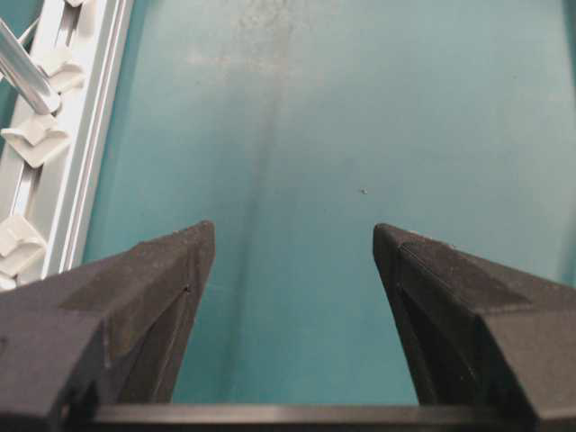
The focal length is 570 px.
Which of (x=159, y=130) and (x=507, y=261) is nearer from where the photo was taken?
(x=507, y=261)

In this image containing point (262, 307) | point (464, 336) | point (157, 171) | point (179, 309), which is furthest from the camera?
point (157, 171)

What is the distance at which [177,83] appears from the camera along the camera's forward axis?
0.900ft

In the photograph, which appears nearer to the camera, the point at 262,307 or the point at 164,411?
the point at 164,411

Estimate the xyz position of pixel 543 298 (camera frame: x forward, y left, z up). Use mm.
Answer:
(100, -46, -15)

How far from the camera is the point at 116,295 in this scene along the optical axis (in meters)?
0.097

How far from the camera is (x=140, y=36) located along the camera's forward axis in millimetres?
285

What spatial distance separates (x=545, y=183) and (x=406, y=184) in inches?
2.34

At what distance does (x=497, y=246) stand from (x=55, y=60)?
0.649 feet

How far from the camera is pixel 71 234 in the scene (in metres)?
0.229

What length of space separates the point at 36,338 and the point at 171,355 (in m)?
0.046

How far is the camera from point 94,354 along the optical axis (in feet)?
0.284

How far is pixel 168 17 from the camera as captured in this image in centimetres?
28.9

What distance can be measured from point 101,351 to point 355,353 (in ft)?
0.498

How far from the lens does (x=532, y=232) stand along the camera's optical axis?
0.238 m

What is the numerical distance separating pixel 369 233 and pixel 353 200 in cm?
1.7

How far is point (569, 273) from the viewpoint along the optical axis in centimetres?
23.0

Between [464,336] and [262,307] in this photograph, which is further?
[262,307]

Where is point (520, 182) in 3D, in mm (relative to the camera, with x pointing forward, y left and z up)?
(246, -105, 13)

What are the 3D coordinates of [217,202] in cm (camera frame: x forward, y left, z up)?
(25.0, 2.7, 0.5)

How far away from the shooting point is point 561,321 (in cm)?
9.2

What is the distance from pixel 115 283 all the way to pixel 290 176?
156 millimetres

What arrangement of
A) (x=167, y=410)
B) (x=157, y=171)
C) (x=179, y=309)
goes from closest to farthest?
(x=167, y=410), (x=179, y=309), (x=157, y=171)
